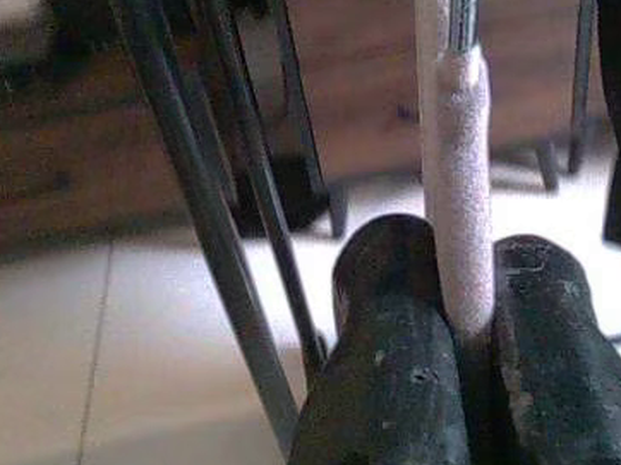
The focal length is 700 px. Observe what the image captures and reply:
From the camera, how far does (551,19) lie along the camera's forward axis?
35.48 inches

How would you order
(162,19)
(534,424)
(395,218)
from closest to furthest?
(534,424)
(395,218)
(162,19)

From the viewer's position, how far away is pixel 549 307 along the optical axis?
0.229 ft

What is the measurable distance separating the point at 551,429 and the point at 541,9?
3.065ft

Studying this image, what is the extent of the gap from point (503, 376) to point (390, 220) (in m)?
0.03

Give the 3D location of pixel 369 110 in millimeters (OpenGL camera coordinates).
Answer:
(87, 176, -1005)

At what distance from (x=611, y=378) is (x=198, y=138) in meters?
0.41

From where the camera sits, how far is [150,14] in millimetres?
395

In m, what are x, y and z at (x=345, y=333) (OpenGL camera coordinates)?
(0.004, -0.011, -0.074)

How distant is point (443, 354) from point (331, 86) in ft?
3.08

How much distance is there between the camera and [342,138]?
104.0cm

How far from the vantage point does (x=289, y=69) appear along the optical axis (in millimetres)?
968

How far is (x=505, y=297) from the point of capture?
7.3cm

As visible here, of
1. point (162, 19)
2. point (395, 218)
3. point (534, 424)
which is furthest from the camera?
point (162, 19)

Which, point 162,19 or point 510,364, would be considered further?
point 162,19

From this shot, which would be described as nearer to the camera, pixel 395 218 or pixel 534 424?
pixel 534 424

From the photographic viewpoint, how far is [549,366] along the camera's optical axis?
0.211ft

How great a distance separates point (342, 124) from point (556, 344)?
972 millimetres

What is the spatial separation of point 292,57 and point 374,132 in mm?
169

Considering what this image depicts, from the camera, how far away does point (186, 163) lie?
0.45 metres

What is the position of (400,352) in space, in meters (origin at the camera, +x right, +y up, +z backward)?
(0.009, -0.011, -0.066)

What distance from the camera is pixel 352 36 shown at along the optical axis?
0.93 m
